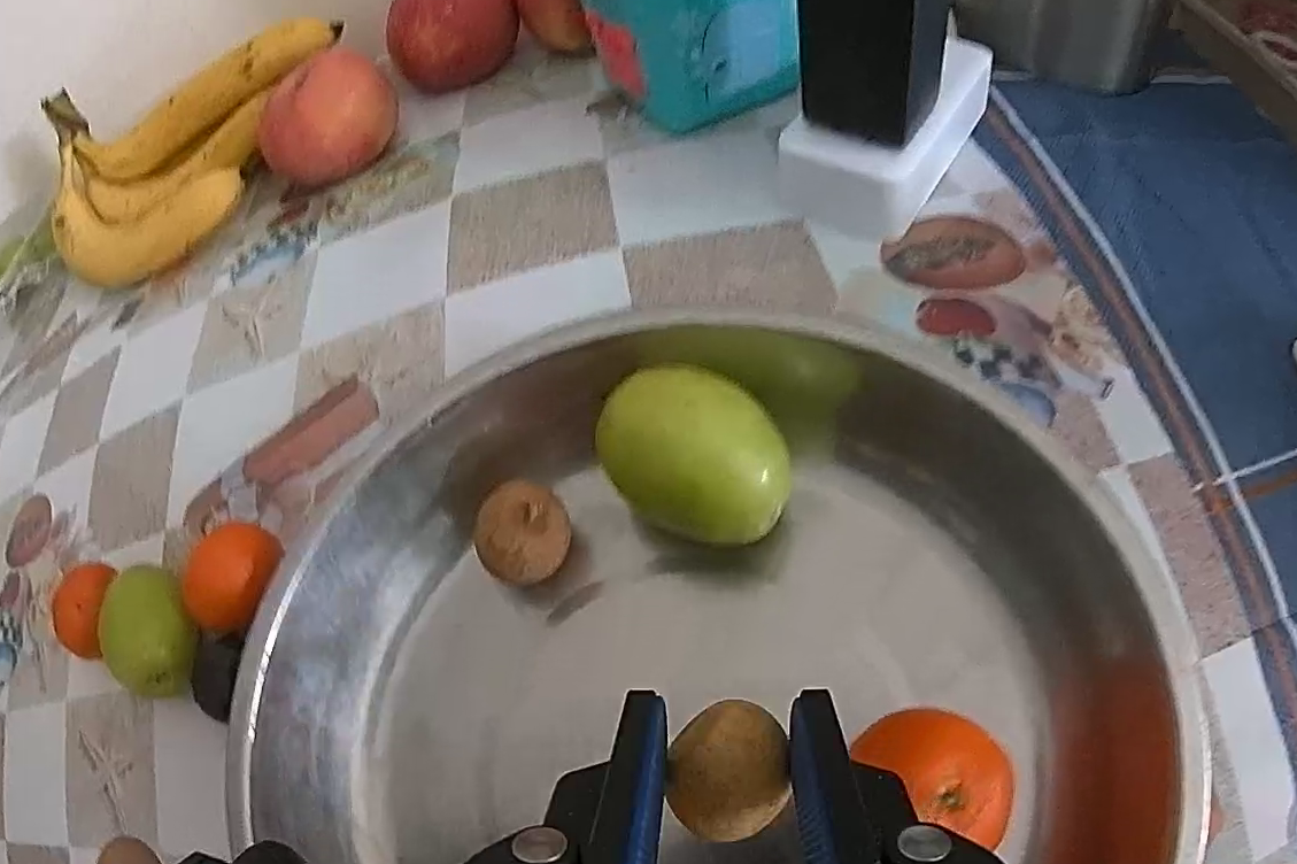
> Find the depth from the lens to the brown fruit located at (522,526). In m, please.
0.171 metres.
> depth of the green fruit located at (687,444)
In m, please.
Its depth is about 0.160 metres.
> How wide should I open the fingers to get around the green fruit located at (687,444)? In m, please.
Looks like 0.050 metres.
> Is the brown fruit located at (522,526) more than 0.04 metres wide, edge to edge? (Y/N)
N
